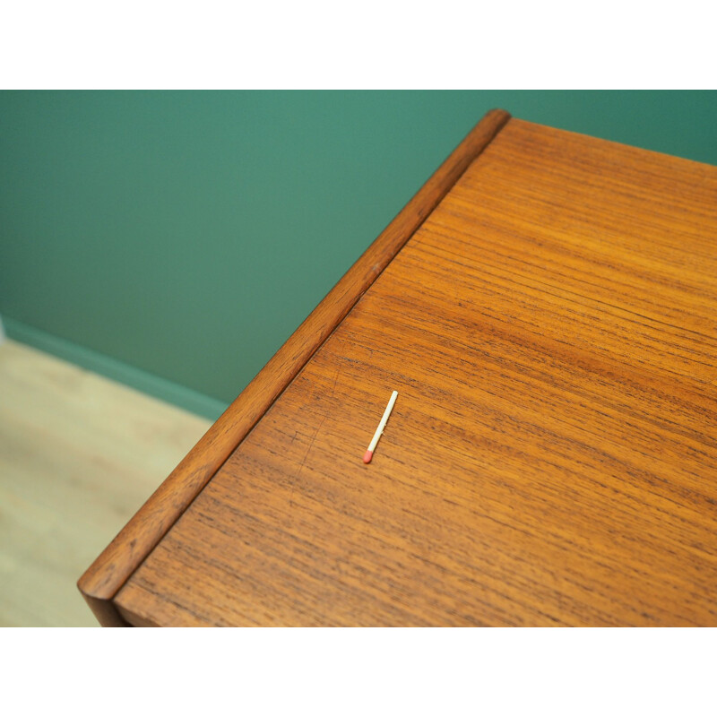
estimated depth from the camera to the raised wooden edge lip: 20 in
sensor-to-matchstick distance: 19 in
